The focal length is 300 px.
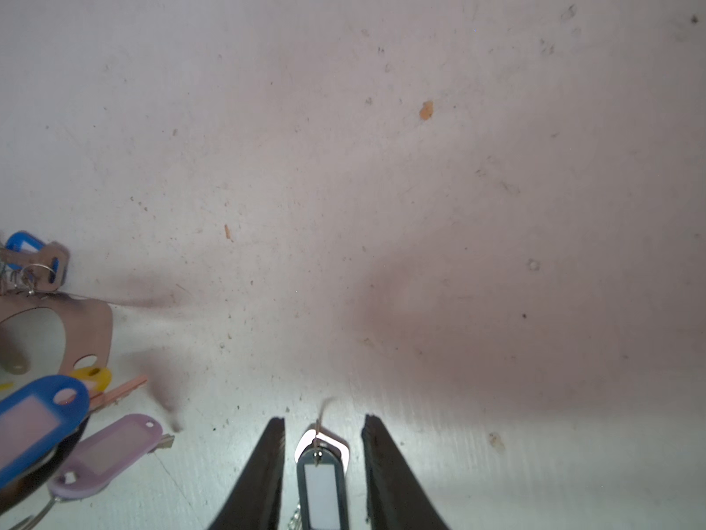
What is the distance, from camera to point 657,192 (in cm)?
12.7

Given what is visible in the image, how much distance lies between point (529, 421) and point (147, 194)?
0.212m

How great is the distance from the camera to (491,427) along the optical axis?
13.2 cm

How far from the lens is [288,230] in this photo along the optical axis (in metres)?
0.145

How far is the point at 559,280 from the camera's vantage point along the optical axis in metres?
0.130

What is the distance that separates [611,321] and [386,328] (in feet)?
0.281

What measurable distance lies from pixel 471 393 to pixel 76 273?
222mm

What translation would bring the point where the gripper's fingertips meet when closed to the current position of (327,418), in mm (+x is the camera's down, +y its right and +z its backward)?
(18, -1, -47)

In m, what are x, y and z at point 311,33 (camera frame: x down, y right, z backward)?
(-0.107, -0.021, -0.145)

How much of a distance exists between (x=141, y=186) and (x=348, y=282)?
0.420 ft

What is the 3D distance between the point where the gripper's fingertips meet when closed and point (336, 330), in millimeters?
51

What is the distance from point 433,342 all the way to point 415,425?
3.5 cm

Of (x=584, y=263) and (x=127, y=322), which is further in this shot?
(x=127, y=322)

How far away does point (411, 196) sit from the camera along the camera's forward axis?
138mm

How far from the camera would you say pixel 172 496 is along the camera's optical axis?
15.0 centimetres

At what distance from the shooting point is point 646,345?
0.126 meters

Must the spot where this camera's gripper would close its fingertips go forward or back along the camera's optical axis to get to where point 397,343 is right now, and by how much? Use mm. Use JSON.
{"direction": "forward", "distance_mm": 44}

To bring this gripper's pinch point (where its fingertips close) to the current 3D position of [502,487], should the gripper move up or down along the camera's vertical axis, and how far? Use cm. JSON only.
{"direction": "down", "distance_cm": 3.6}

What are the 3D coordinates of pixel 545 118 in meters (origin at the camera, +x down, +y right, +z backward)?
(-0.056, 0.078, -0.132)

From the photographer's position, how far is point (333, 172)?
142 millimetres

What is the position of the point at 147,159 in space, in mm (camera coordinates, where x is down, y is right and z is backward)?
(-56, -117, -156)

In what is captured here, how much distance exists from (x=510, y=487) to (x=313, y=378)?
9.2cm

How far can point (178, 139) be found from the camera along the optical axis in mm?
153

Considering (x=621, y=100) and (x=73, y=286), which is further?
(x=73, y=286)
